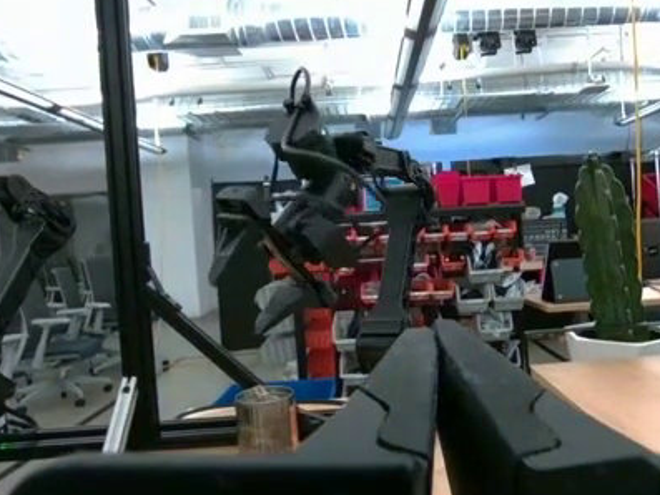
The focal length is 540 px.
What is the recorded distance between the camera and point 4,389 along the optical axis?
84.0cm

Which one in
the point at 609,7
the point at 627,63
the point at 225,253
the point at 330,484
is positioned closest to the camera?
the point at 330,484

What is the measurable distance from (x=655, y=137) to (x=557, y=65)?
1333 mm

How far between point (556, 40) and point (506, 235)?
2735 millimetres

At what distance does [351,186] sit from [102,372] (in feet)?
14.689

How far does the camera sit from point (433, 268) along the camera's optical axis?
2.585m

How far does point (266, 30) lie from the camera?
3783 millimetres

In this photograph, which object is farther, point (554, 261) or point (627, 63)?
point (627, 63)

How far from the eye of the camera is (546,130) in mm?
4961

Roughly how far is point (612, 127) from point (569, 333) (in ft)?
16.335

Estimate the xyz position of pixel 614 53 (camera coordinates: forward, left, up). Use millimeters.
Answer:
(4355, -2428, 1656)

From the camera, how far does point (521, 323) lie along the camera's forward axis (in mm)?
2494

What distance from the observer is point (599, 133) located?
4.886 m

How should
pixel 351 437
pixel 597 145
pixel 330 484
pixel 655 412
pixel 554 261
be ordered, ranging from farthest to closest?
pixel 597 145 → pixel 554 261 → pixel 655 412 → pixel 351 437 → pixel 330 484

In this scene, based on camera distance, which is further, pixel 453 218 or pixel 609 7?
pixel 609 7

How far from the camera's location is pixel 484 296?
2.460 meters

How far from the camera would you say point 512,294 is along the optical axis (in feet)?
7.998

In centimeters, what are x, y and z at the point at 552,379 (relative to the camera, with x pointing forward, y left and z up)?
(46.3, -20.0, -11.9)

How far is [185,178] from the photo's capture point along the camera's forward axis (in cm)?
534.7

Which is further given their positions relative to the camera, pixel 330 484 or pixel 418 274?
pixel 418 274

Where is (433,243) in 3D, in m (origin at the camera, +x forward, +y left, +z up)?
(2.552, -0.501, 0.020)

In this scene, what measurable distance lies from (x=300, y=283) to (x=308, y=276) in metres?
0.014

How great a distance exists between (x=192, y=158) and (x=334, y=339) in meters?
3.292
